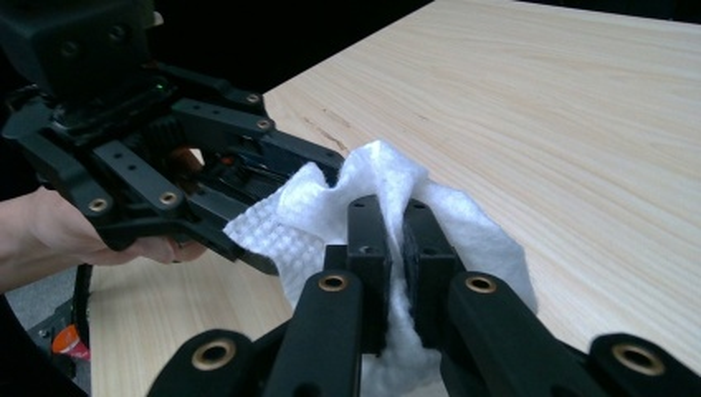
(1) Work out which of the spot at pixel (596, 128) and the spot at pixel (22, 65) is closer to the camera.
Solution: The spot at pixel (22, 65)
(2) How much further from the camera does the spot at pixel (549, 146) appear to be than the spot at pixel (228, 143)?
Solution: 125 millimeters
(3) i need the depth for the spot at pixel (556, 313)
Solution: 199 millimeters
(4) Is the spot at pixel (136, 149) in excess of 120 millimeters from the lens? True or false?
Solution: True
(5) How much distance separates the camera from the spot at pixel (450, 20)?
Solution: 490 millimeters
